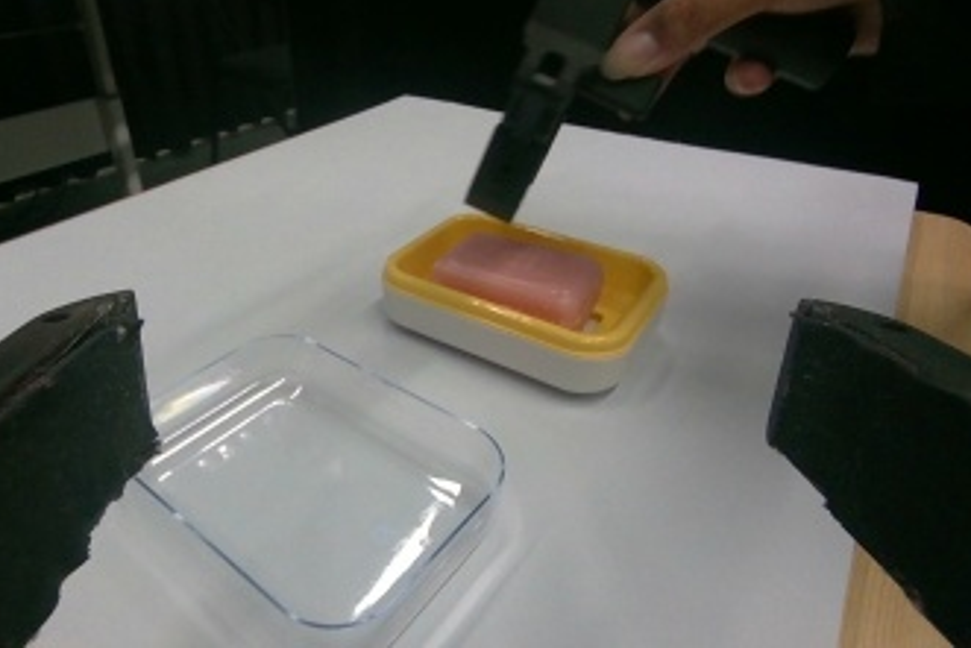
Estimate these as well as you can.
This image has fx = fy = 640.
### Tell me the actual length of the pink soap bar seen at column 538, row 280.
About 7.7 centimetres.

